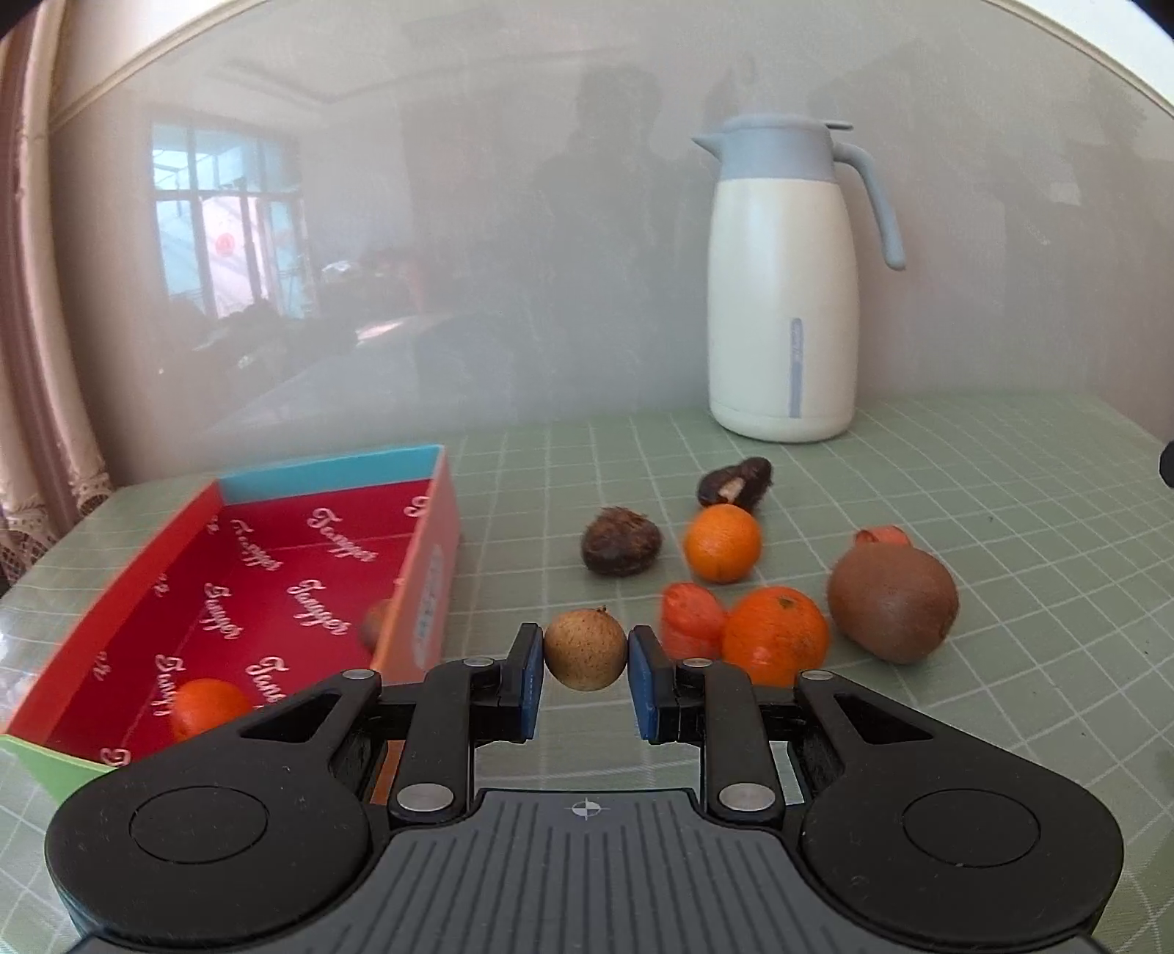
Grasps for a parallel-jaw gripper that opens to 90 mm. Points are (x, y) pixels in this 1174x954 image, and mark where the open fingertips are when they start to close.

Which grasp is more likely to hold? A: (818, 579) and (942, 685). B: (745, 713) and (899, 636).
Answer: A

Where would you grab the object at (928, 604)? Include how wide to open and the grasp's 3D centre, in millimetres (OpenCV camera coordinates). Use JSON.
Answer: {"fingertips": [[794, 629], [968, 616]], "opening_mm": 84, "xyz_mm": [126, 48, 201]}

